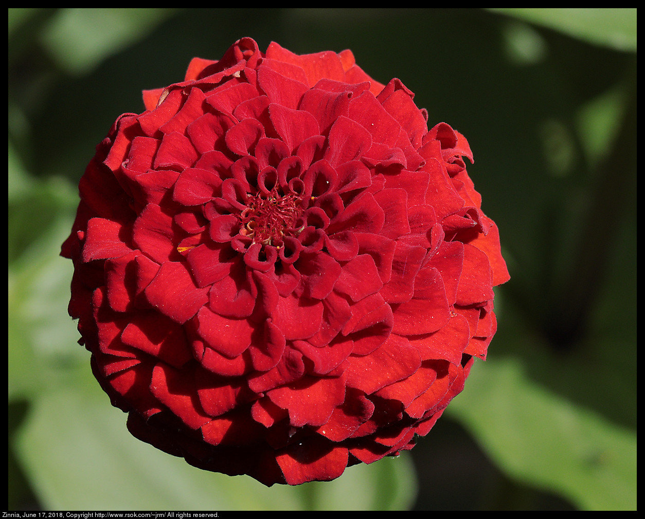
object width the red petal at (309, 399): 1.3 centimeters
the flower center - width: 1.2 centimeters
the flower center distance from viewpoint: 18.1 centimeters
